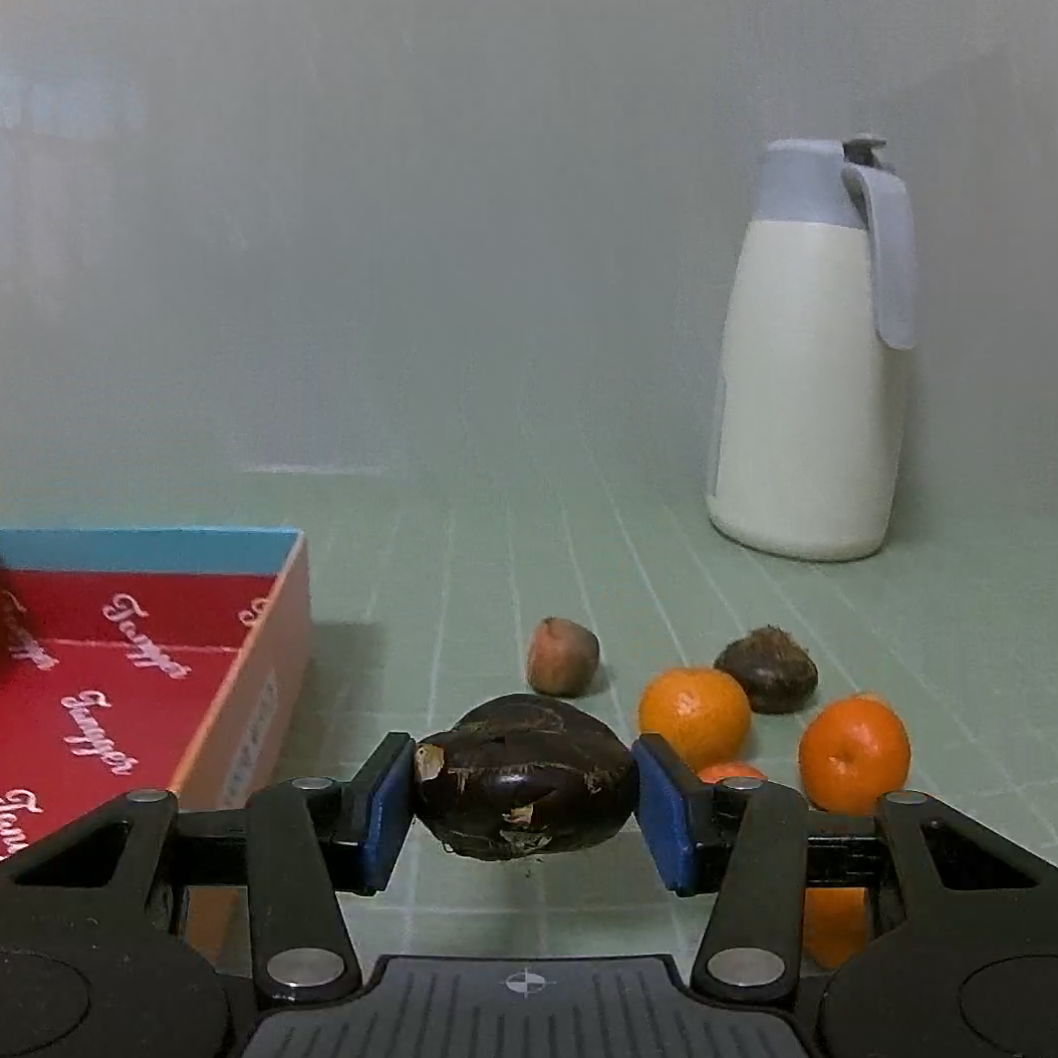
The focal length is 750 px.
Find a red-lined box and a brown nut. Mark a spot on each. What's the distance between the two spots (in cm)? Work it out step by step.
Red-lined box: at (25, 690), depth ≈ 26.6 cm
Brown nut: at (562, 654), depth ≈ 28.9 cm
Difference in the image plane ≈ 22.9 cm
Depth difference = 28.9 - 26.6 = 2.3 cm
Straight-line distance = √(difference in the image plane² + depth difference²) = √(22.9² + 2.3²) = 23.0 cm
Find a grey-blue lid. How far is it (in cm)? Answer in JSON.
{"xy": [800, 185], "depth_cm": 38.3}
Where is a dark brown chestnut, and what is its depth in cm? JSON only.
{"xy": [524, 785], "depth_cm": 12.5}
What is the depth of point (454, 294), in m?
0.51
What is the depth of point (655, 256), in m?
0.51
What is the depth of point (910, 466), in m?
0.56
